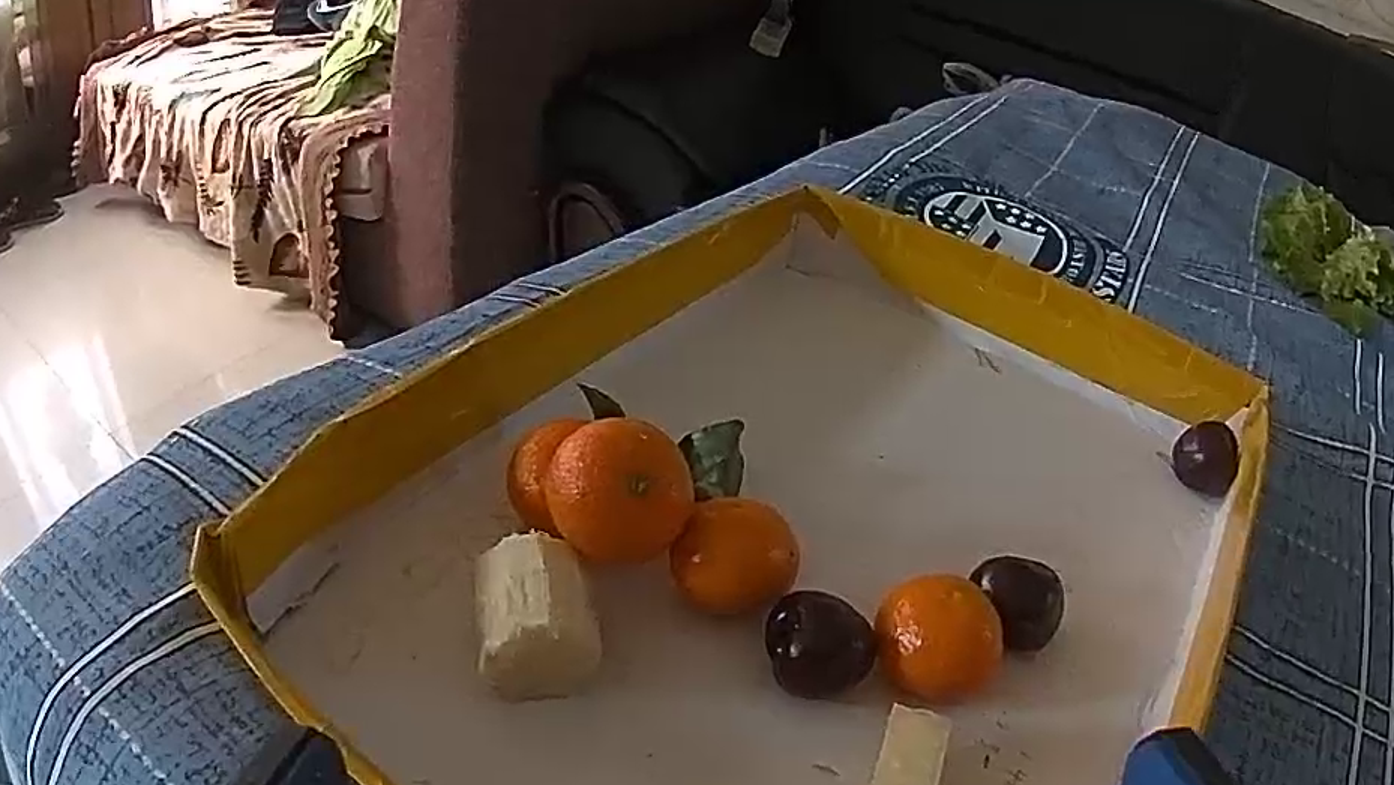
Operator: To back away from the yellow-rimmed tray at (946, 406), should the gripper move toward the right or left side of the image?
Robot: left
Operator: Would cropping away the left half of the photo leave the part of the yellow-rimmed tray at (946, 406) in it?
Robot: yes
